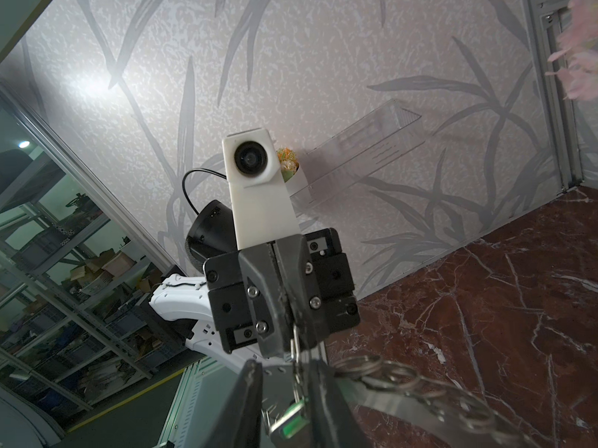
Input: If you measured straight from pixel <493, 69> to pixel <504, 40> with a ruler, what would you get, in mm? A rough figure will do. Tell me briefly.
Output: I get 50 mm.
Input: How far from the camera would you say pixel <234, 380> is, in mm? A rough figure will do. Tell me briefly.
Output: 765 mm or so.
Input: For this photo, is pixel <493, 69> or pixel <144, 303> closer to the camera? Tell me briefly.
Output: Pretty sure it's pixel <144, 303>.
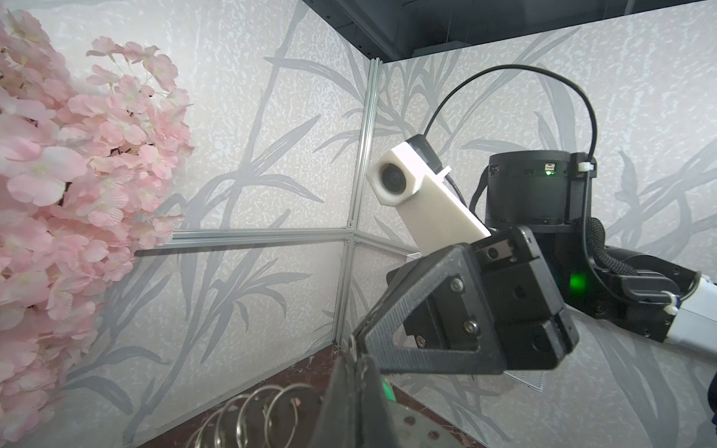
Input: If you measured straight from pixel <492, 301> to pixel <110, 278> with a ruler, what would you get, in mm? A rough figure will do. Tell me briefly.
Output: I get 412 mm.
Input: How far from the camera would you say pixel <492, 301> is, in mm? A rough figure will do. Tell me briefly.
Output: 149 mm or so.
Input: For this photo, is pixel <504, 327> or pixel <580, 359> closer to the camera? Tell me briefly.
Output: Pretty sure it's pixel <504, 327>.
